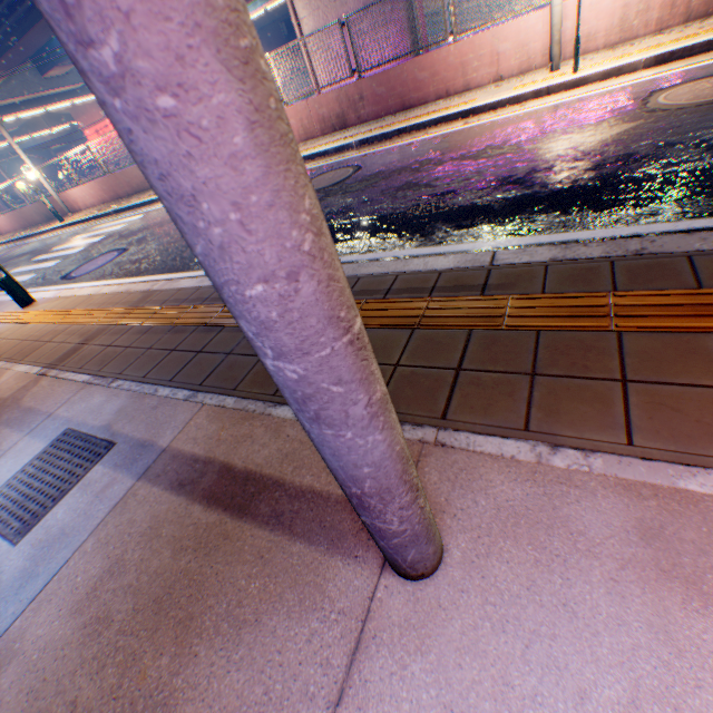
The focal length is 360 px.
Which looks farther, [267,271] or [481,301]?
[481,301]

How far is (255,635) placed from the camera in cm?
121

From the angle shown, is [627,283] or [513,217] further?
[513,217]

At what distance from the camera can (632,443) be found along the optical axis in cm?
131

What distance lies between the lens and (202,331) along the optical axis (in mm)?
3156

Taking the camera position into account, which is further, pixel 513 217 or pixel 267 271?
pixel 513 217

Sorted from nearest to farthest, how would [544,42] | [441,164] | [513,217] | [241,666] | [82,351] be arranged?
[241,666]
[513,217]
[82,351]
[441,164]
[544,42]

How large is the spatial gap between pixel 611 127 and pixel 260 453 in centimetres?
567

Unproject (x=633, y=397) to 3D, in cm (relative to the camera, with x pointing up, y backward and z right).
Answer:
(-16, -144, 112)

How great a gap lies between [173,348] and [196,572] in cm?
210

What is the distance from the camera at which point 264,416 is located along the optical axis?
6.72ft

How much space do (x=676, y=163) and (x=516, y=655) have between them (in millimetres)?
4249

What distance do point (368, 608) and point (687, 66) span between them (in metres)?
8.47

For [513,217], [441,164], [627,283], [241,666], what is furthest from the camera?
[441,164]

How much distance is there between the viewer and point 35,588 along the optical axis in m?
1.63

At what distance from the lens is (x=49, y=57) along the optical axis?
25938 millimetres

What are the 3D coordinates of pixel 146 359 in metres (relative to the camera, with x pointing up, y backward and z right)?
(-0.02, -3.08, -1.81)

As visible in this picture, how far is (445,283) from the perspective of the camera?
2521 millimetres

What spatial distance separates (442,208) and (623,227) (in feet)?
6.26

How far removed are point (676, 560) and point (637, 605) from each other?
182 millimetres

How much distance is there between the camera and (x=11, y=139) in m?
15.6

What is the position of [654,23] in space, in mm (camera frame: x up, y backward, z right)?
(6344, -6801, 5685)

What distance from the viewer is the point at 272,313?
0.53 meters
